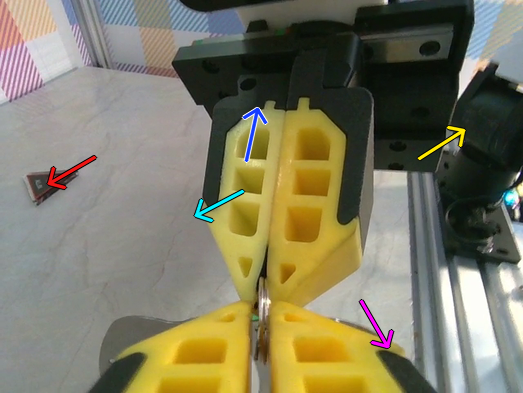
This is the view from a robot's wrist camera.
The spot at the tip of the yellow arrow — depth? 33.0 centimetres.
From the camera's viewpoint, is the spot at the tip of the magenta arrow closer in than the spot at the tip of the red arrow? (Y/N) Y.
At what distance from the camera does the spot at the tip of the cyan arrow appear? 37.7 centimetres.
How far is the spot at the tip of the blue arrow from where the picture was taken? 10.5 centimetres.
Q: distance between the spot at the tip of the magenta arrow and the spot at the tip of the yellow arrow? 33.9 centimetres.
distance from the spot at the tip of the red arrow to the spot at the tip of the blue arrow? 40.1 centimetres.
